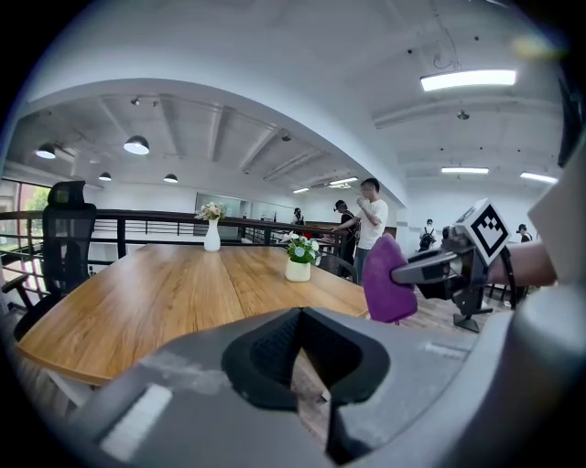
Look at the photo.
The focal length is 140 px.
Point (397, 273) and point (343, 298): which one is nearer to the camera? -> Point (397, 273)
What's the camera depth reading for point (186, 286)? -> 1.2 ft
distance camera point (407, 160) -> 9.6 ft
